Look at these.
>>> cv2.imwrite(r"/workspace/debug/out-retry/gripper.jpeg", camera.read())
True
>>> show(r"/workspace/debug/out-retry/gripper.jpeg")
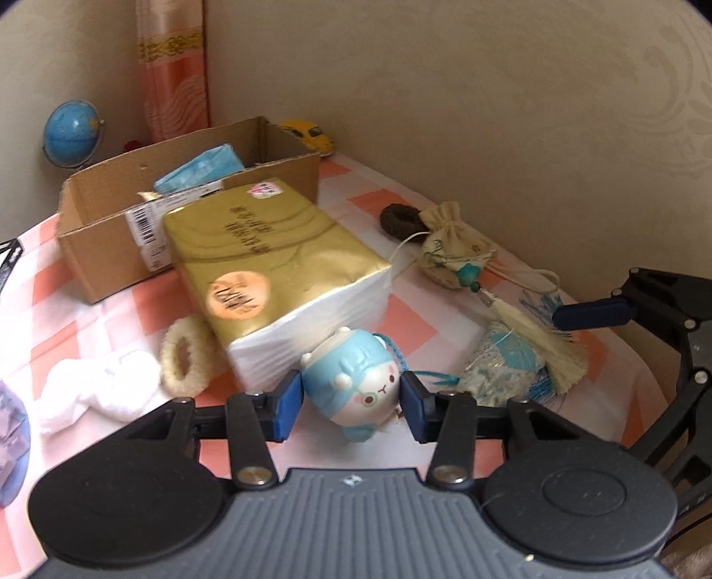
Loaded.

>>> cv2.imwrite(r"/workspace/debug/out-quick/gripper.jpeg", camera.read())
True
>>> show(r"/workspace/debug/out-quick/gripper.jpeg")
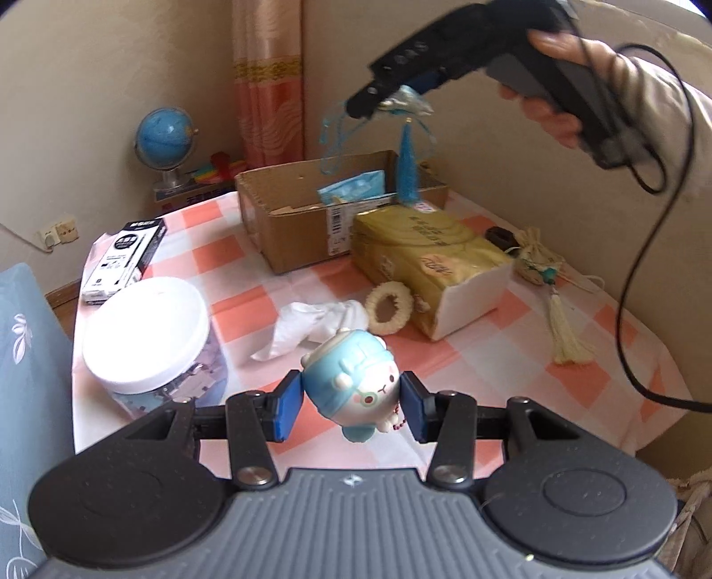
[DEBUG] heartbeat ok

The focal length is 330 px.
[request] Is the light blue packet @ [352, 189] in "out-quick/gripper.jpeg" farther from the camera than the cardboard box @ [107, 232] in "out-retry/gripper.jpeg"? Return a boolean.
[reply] True
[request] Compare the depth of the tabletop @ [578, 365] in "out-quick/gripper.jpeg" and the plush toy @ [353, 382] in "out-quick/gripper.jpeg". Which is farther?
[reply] tabletop
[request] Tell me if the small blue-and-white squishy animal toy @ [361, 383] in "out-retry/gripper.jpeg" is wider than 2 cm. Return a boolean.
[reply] True
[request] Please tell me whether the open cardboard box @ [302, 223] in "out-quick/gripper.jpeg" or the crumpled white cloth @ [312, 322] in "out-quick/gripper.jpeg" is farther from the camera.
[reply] open cardboard box
